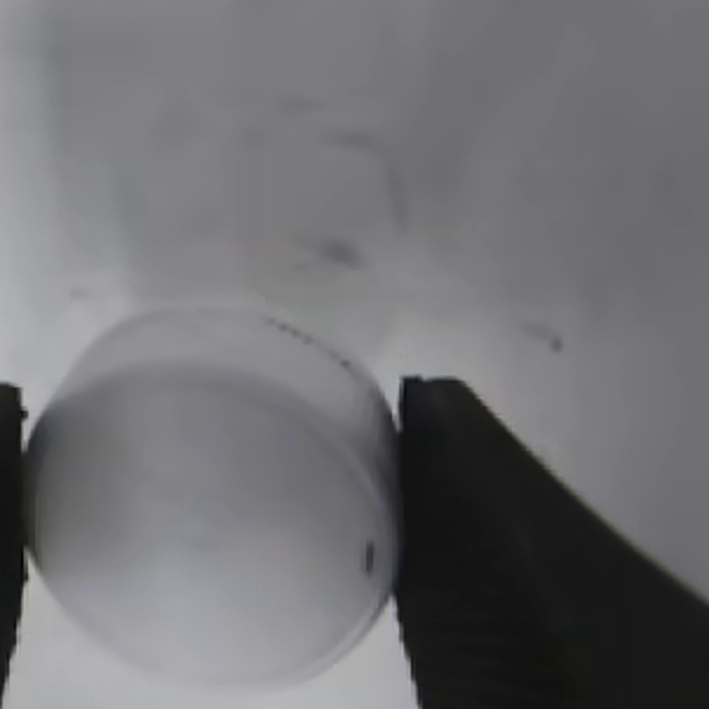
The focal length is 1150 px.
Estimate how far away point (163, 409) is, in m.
0.106
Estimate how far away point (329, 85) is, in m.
0.137
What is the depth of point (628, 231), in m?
0.138
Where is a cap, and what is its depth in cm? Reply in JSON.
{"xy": [207, 522], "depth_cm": 10.8}
